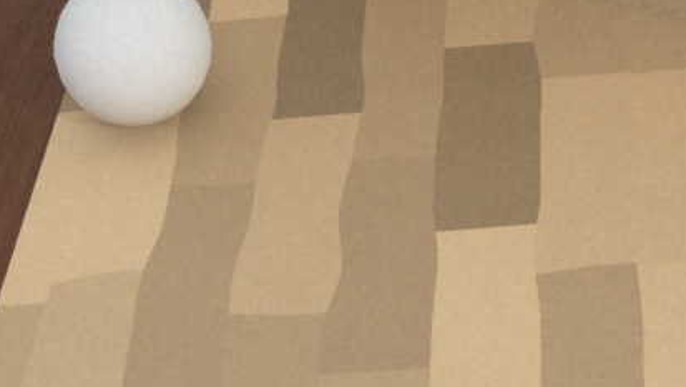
* **direct distance the ball at pixel 132,47–the point at 668,296 (centimeters):** 15.5
* **additional distance the point at 42,4 beyond the point at 668,296 (centimeters):** 15.5
* **the point at 301,107 to the point at 72,20 straight line (centimeters):** 6.7
* **sensor-to-ball at pixel 132,47 distance (centimeters):** 50.9
* **the point at 72,20 depth estimate (centimeters):** 51.6
* **the point at 133,77 distance from lens (centimeters):** 51.1
* **closer to camera (the point at 500,323 vs the point at 301,107):** point at 500,323
